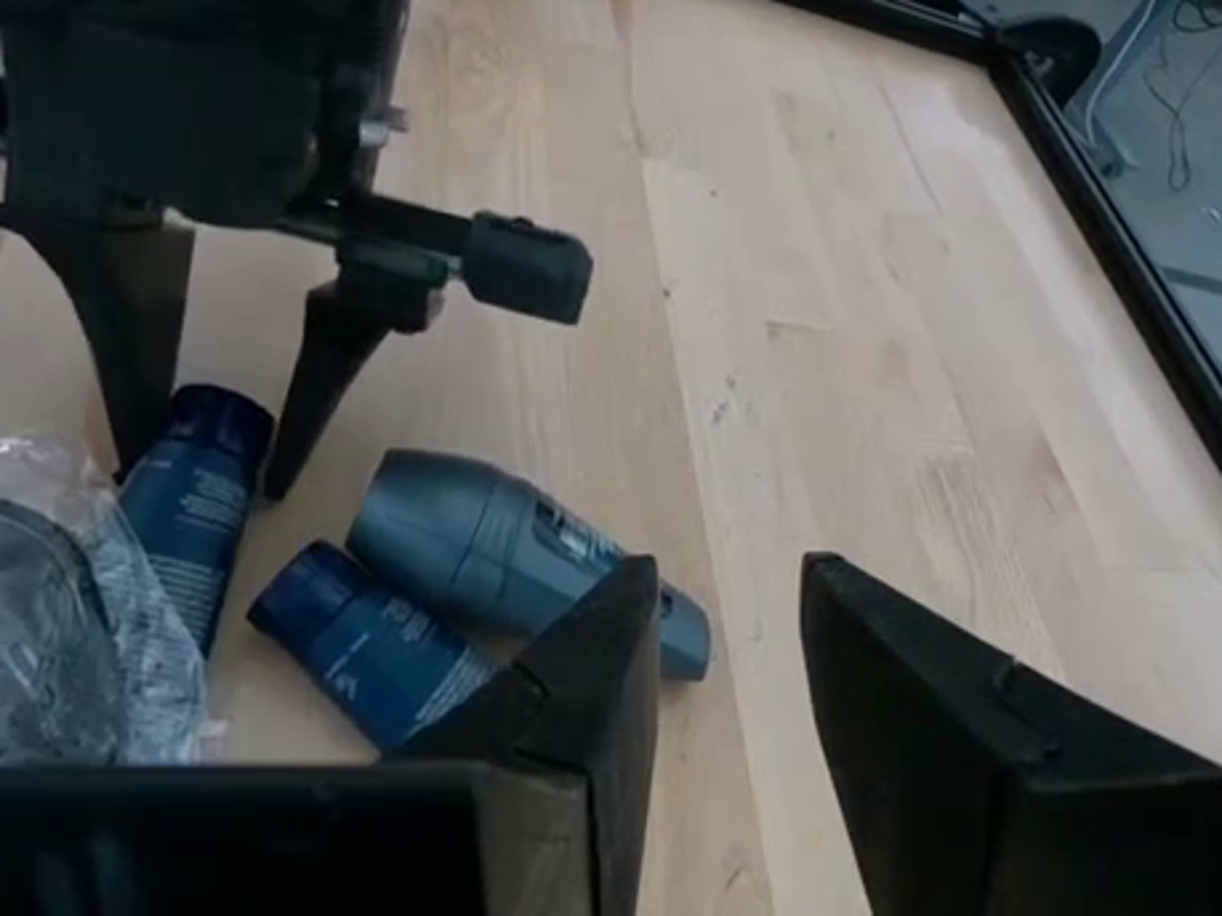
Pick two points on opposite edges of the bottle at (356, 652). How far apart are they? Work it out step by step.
Real size ≈ 2.9 cm
Endpoints: (323, 686), (408, 601)
Apparent size = √((408 - 323)² + (686 - 601)²) = 120 px
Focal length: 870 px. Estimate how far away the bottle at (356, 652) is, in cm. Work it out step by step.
Distance = focal length × real size / apparent size = 870 × 2.9 / 120 = 21.0 cm
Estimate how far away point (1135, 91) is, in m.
3.172
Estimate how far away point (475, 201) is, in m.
0.362
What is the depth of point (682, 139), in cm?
44.3
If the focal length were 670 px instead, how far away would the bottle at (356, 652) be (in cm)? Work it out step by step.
Distance = focal length × real size / apparent size = 670 × 2.9 / 120 = 16.2 cm
